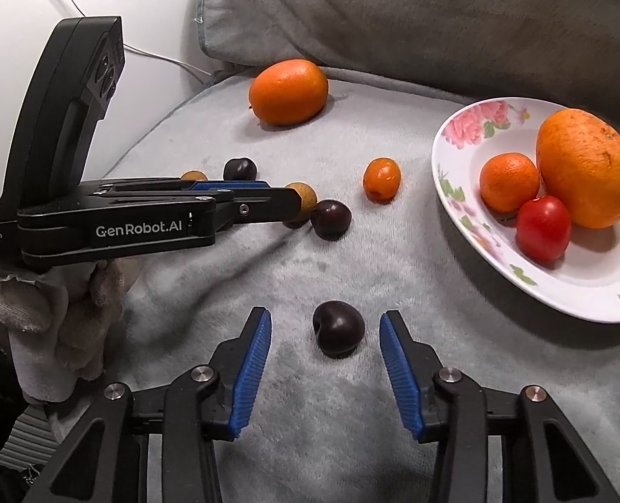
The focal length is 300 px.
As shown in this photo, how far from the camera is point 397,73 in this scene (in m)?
0.263

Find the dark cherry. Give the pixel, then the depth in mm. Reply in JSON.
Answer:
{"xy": [339, 327], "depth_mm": 128}

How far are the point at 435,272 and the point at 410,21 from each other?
219mm

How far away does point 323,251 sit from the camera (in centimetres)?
17.5

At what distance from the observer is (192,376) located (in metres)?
0.073

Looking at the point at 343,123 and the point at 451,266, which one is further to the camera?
the point at 343,123

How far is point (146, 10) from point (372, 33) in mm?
329

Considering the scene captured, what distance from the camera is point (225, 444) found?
117mm

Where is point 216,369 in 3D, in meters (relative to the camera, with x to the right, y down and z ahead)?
(-0.026, 0.033, 0.077)

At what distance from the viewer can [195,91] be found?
411mm

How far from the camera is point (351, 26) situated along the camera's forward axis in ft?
0.794

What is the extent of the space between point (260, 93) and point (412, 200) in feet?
0.557

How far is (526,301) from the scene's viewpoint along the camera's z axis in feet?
0.396

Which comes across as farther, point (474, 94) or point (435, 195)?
point (474, 94)

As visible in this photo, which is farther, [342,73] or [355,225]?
[342,73]

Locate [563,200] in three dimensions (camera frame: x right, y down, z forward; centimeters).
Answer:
(13.4, -2.6, 11.6)

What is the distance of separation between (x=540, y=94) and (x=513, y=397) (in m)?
0.240

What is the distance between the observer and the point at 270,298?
0.540 feet
